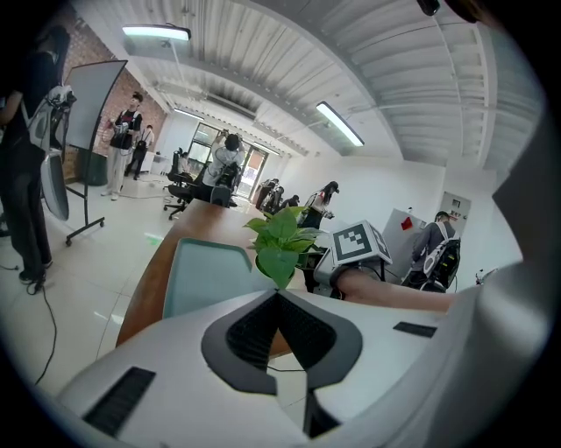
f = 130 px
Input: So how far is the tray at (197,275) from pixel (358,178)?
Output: 377 cm
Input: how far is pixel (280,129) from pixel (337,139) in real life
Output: 195 cm
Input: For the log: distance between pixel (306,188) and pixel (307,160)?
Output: 132 cm
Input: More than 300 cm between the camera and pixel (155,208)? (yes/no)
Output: no
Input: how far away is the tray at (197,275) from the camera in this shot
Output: 30 cm
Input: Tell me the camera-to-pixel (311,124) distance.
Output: 262 cm
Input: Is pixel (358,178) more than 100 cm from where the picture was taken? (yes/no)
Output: yes
